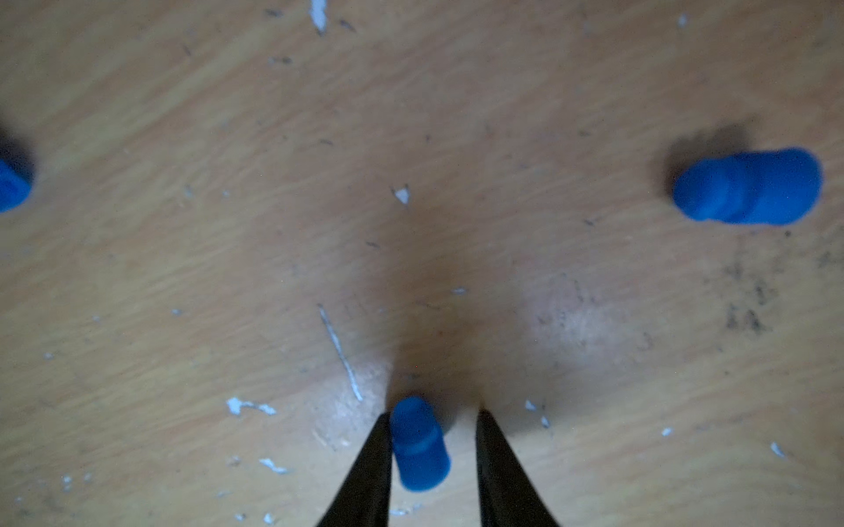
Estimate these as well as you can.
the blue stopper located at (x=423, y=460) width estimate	1.4 centimeters
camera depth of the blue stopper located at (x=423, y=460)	7.8 centimeters
